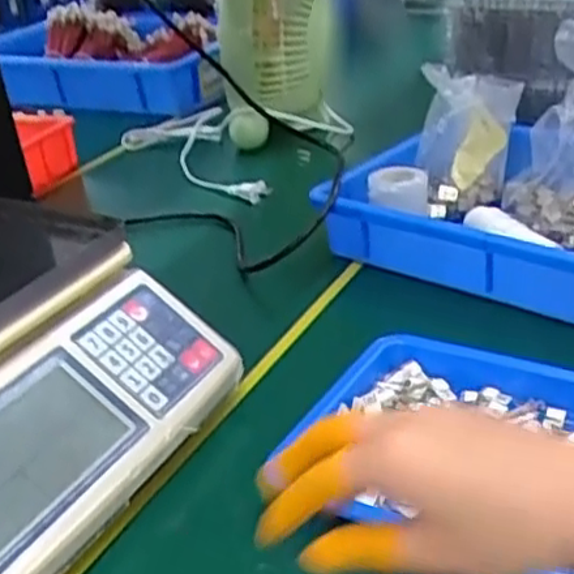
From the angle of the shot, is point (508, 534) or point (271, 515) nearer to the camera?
point (508, 534)

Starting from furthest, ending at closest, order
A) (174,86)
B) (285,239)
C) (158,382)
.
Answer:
1. (174,86)
2. (285,239)
3. (158,382)

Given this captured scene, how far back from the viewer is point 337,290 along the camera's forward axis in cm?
69.6

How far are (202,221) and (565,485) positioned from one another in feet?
1.979

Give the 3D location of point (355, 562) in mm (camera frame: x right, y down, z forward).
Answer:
(28, 114, 328)

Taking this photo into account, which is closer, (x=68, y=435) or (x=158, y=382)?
(x=68, y=435)

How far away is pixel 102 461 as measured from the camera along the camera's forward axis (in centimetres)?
46.0

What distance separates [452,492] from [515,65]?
0.743 meters

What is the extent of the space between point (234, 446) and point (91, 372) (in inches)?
4.09

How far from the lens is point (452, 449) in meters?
0.300

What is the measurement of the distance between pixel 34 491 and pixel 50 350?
9.3 cm

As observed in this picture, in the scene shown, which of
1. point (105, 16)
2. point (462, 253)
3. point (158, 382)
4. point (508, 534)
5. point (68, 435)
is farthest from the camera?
point (105, 16)

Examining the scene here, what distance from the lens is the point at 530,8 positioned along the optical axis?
861 mm

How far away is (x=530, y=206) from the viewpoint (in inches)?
29.58

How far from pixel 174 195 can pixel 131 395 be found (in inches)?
23.05

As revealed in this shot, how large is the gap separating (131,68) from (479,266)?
28.04 inches

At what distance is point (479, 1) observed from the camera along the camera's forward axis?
891 millimetres

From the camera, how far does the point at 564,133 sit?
73.1 centimetres

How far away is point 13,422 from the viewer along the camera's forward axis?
45.3cm

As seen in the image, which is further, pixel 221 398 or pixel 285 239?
pixel 285 239

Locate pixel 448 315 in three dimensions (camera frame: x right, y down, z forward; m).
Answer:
(0.141, 0.025, 0.704)

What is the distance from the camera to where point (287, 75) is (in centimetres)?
98.0

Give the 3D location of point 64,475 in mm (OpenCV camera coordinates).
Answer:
(-123, 104, 447)
